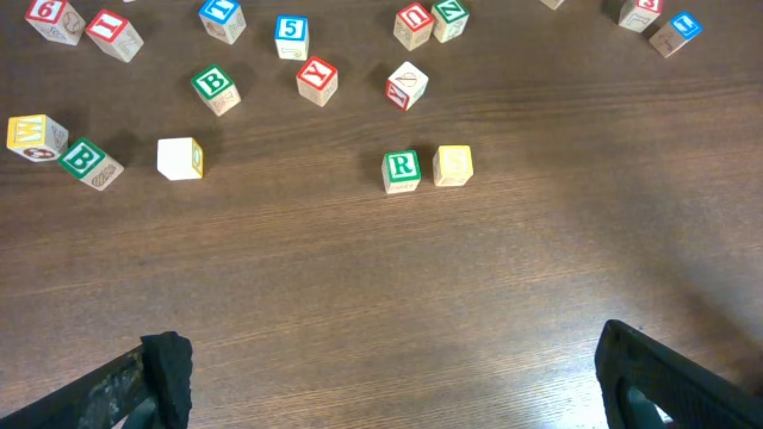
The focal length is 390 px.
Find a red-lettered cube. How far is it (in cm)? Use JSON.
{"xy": [112, 33], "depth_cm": 36.8}
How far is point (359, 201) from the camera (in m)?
0.38
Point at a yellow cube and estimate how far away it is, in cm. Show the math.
Position in the image: (454, 171)
Endpoints: (453, 145), (453, 185)
Apparent size = 185 − 145 = 40 px
Real size ≈ 3.8 cm
Distance = focal length × real size / apparent size = 390 × 3.8 / 40 = 37.0 cm
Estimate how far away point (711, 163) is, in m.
0.43
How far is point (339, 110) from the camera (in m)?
0.40
